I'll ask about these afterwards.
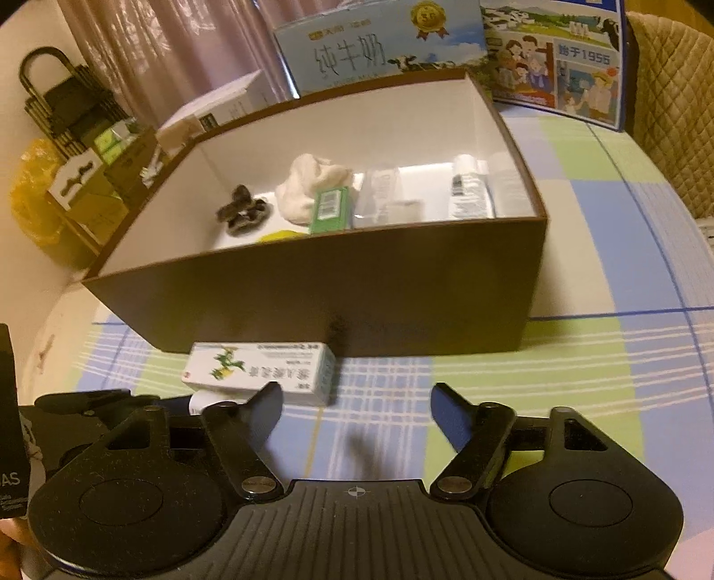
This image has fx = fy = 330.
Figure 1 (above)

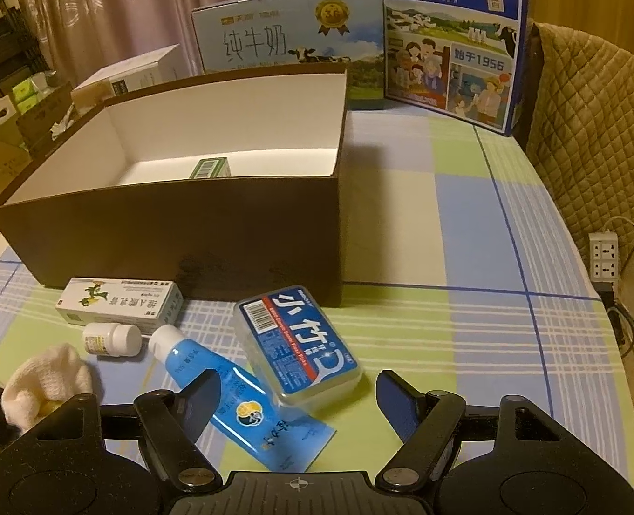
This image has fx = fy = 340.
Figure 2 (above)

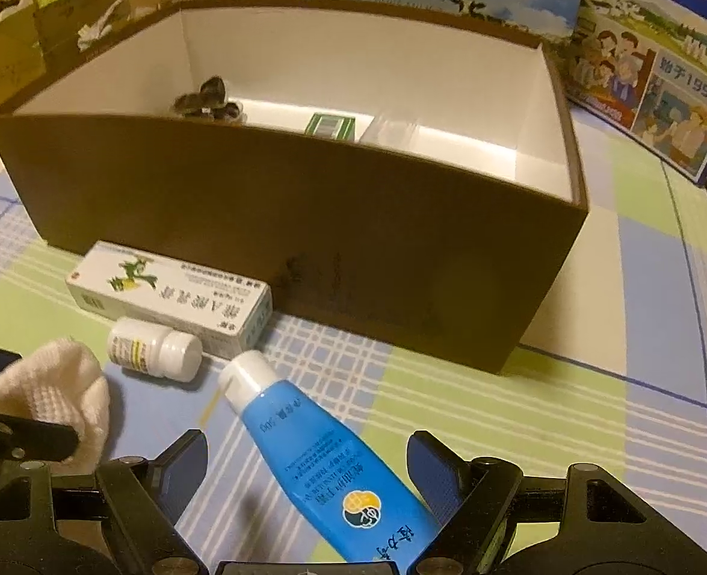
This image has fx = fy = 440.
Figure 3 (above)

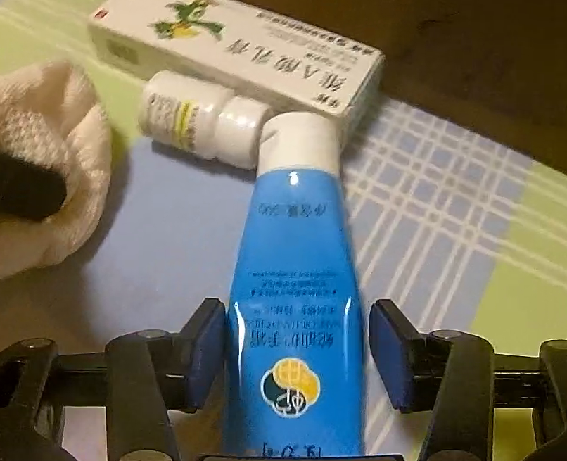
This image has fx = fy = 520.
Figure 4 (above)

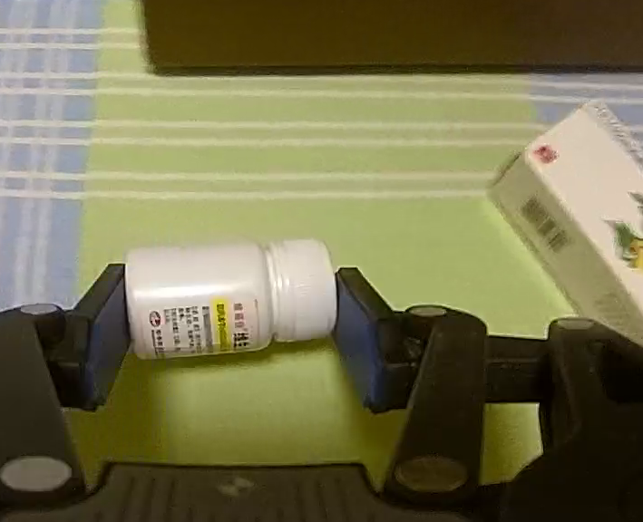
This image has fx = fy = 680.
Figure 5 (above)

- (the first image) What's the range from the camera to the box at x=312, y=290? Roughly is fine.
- 18 centimeters
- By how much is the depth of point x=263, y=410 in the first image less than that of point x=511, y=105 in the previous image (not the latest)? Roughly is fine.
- 7 centimeters
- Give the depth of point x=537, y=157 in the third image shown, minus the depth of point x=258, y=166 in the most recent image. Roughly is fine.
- 8 centimeters
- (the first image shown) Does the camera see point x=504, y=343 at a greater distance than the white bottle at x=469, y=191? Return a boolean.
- false
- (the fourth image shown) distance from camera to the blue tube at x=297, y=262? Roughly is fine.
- 14 centimeters
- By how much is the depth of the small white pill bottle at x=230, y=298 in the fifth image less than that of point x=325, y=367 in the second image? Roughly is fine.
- 5 centimeters
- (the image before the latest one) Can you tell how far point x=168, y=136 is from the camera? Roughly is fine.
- 19 centimeters
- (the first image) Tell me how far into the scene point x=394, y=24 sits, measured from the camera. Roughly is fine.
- 31 centimeters
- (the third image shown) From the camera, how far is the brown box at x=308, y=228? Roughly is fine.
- 20 centimeters
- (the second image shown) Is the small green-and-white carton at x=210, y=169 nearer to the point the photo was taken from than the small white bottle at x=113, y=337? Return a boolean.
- false
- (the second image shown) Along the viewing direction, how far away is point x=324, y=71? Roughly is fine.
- 36 centimeters
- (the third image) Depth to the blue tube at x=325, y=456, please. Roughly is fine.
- 19 centimeters
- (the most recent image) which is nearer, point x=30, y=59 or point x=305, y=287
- point x=305, y=287
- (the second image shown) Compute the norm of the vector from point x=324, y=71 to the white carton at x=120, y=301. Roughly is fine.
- 32 centimeters
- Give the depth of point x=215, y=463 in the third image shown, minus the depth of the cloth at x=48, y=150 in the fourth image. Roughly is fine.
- 4 centimeters
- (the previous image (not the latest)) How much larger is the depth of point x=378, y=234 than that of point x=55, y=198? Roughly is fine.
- 3 centimeters
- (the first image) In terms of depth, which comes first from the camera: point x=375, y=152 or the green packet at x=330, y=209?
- the green packet at x=330, y=209
